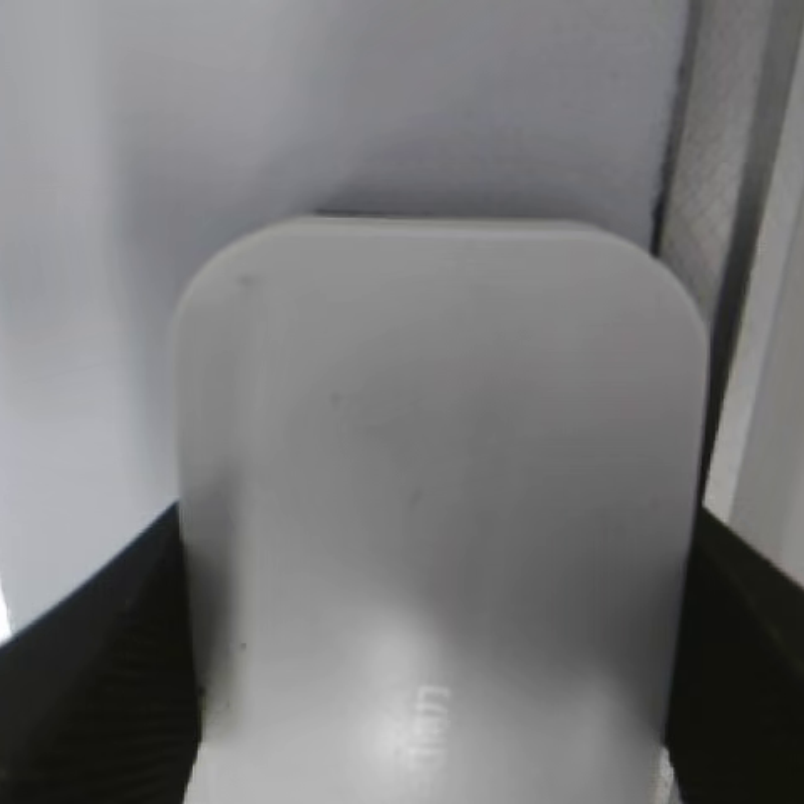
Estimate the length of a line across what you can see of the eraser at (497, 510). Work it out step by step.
Physical size ≈ 6.3 cm
Endpoints: (181, 510), (694, 510)
Apparent size = 694 − 181 = 513 px
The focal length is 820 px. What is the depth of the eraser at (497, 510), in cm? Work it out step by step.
Depth = focal length × physical size / apparent size = 820 × 6.3 / 513 = 10.1 cm
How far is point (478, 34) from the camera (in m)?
0.109
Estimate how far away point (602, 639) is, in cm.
10.6
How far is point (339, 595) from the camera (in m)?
0.106
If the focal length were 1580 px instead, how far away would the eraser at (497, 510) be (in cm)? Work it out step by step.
Depth = focal length × physical size / apparent size = 1580 × 6.3 / 513 = 19.4 cm
